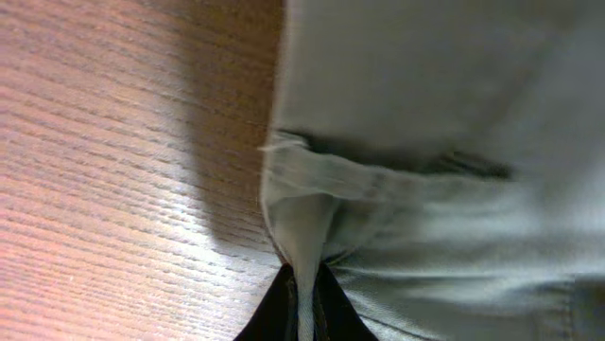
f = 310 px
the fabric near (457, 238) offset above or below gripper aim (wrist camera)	Up 14 millimeters
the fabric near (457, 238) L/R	Right
